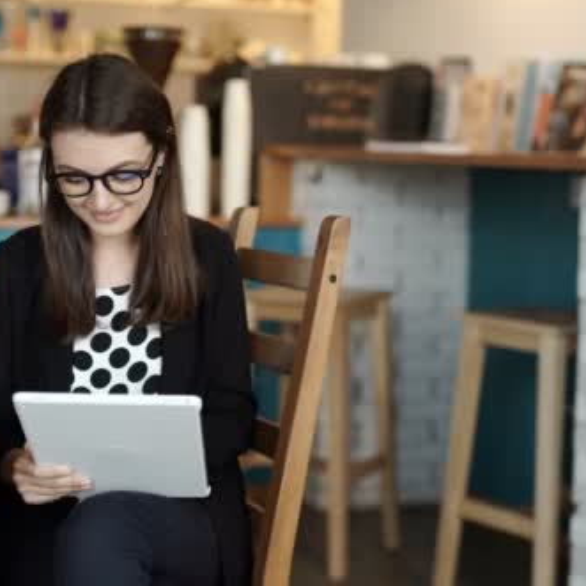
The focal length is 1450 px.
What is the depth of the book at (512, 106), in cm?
401.2
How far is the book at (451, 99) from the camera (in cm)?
441.0
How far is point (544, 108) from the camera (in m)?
3.852
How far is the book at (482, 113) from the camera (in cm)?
418.4
